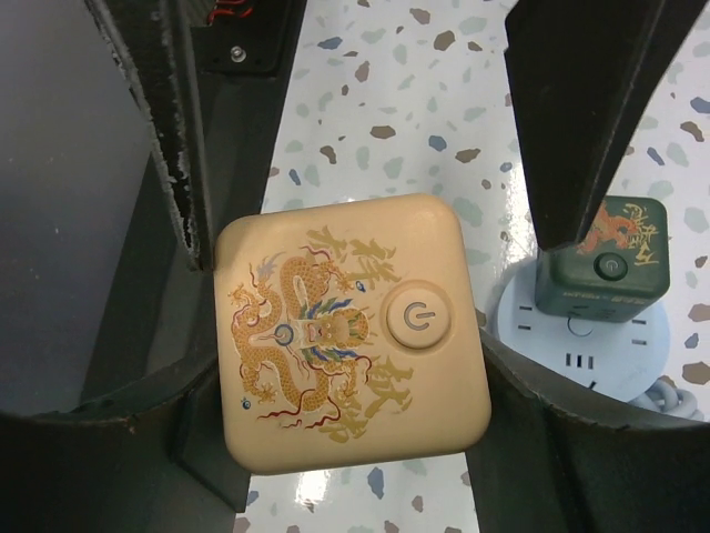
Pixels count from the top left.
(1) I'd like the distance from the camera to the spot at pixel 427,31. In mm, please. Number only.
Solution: 373
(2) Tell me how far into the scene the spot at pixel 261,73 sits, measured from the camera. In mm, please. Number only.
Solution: 378
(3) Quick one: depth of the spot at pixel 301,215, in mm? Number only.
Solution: 96
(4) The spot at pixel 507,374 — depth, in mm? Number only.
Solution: 93
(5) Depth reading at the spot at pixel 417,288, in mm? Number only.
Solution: 89
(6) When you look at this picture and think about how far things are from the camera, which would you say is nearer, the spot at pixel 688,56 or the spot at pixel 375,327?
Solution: spot at pixel 375,327
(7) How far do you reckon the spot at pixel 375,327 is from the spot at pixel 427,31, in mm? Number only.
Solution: 361
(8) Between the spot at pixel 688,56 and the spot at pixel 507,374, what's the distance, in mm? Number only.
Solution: 376
